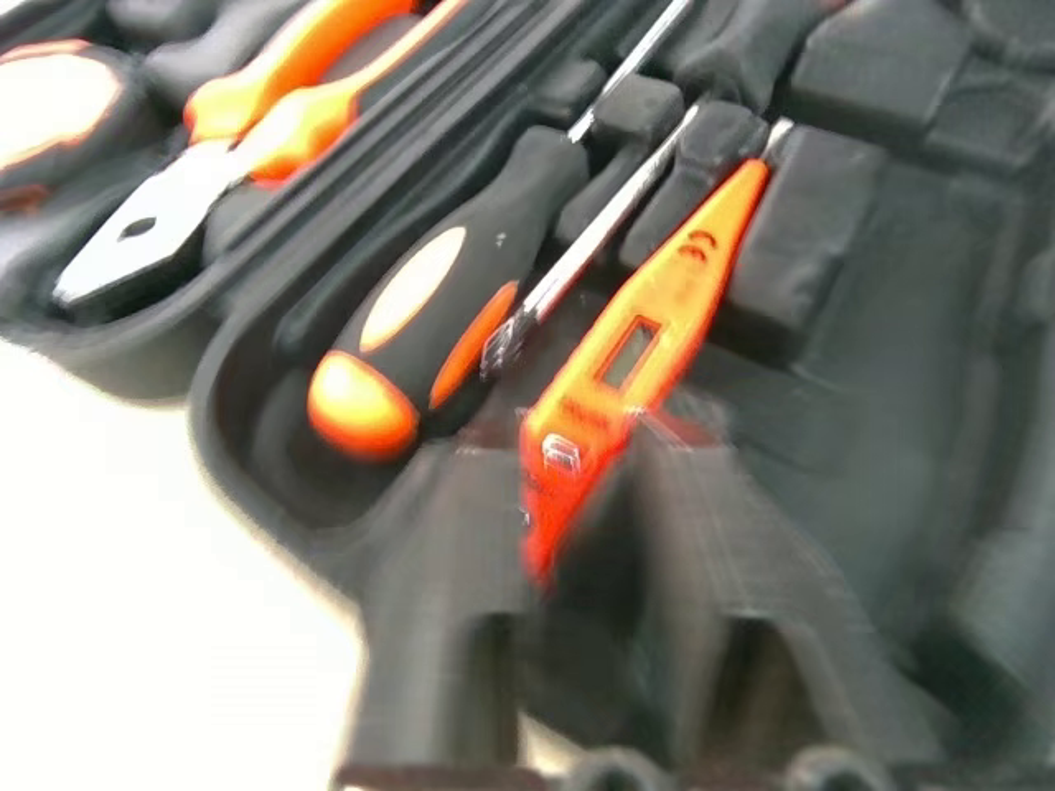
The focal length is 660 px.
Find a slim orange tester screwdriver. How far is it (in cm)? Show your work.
Pixel: (635, 353)
Opposite edges: (590, 330), (674, 385)
Apparent span = sqrt((674 - 590)^2 + (385 - 330)^2) = 100 px
Physical span ≈ 1.8 cm
Depth = focal length * physical span / apparent span = 660 * 1.8 / 100 = 11.9 cm
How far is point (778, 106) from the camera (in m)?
0.164
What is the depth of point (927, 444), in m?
0.118
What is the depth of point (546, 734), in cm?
10.2
